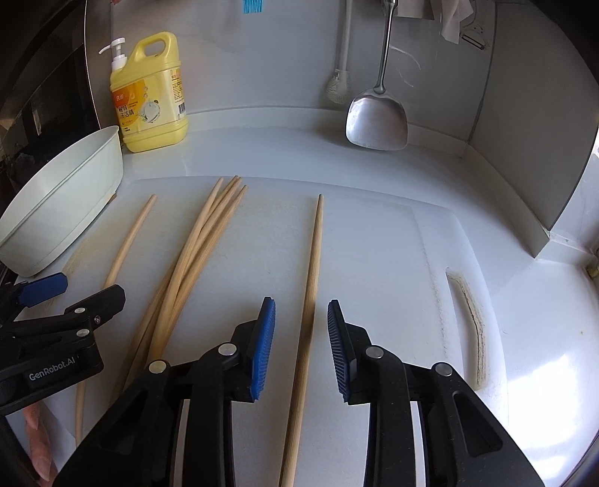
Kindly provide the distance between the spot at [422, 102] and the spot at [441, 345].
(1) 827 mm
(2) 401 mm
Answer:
2
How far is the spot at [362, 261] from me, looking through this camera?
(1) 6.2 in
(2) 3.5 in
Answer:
1
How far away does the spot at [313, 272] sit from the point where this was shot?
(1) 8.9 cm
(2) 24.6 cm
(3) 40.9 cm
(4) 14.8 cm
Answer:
4
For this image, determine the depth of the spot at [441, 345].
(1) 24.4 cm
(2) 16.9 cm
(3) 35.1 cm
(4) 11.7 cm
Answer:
4
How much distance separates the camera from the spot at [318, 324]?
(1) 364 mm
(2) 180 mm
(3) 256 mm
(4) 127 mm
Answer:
4
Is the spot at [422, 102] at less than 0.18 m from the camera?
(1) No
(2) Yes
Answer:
1
